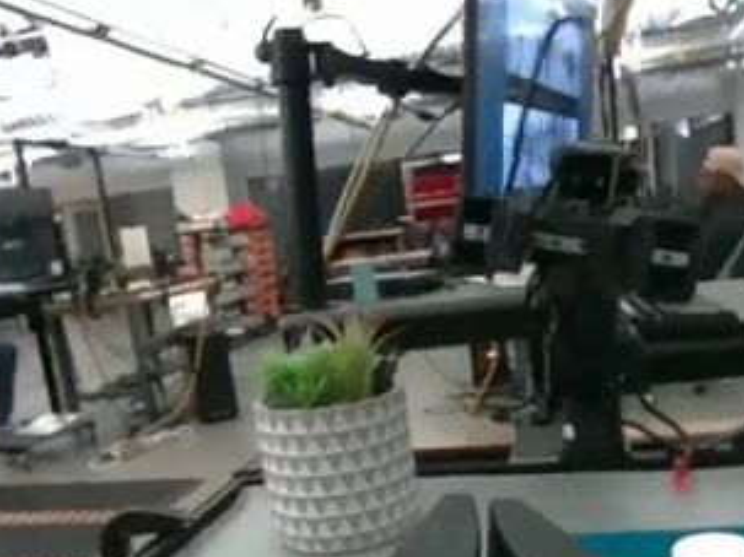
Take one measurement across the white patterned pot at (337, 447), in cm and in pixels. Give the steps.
Actual span ≈ 11.2 cm
Edges: (265, 482), (414, 464)
Apparent span = sqrt((414 - 265)^2 + (482 - 464)^2) = 150 px
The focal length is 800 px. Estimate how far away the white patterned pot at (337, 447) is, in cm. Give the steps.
Depth = focal length * actual span / apparent span = 800 * 11.2 / 150 = 59.7 cm
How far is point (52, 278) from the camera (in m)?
3.637
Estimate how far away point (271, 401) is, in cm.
61.6
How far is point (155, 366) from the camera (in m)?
3.646
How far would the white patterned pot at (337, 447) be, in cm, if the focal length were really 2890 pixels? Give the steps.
Depth = focal length * actual span / apparent span = 2890 * 11.2 / 150 = 215.8 cm
